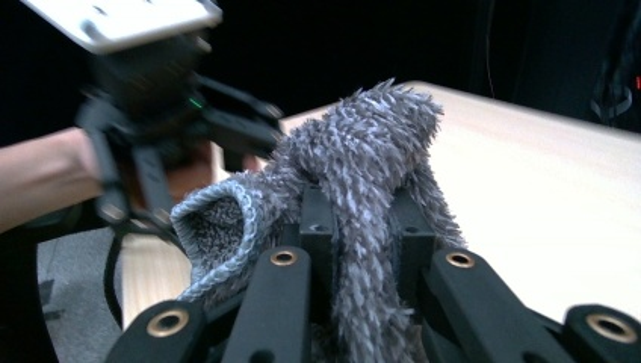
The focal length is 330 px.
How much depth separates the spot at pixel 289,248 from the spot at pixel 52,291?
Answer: Roughly 46.9 in.
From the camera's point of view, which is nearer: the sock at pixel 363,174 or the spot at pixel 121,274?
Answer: Closer: the sock at pixel 363,174
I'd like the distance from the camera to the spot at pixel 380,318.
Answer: Looks like 2.7 in.
